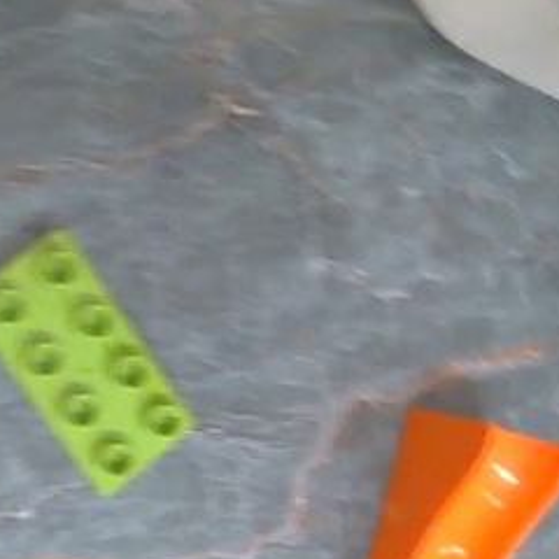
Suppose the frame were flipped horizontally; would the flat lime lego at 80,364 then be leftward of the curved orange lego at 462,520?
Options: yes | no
no

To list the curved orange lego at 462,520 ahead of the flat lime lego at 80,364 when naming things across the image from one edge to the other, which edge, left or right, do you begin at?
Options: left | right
right

